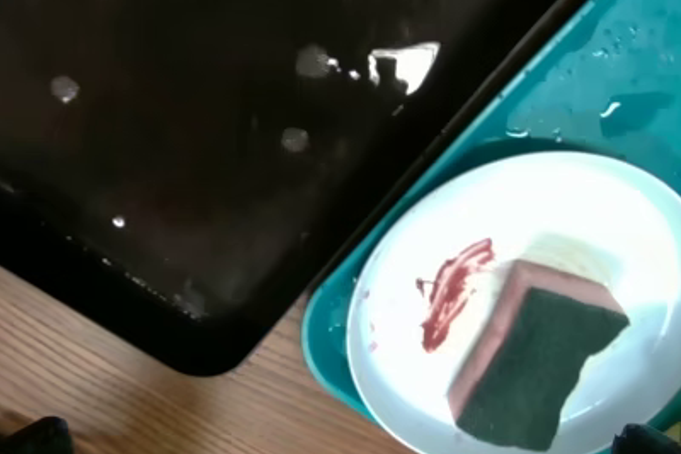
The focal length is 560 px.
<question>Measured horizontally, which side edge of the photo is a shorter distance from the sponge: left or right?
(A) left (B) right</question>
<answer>(B)</answer>
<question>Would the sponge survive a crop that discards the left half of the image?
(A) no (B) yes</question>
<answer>(B)</answer>
